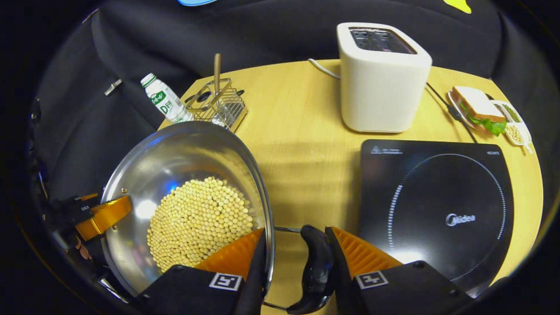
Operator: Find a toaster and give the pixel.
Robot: column 382, row 78
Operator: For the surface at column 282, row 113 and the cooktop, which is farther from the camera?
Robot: the surface at column 282, row 113
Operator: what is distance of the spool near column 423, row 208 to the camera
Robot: I can't spot any spool.
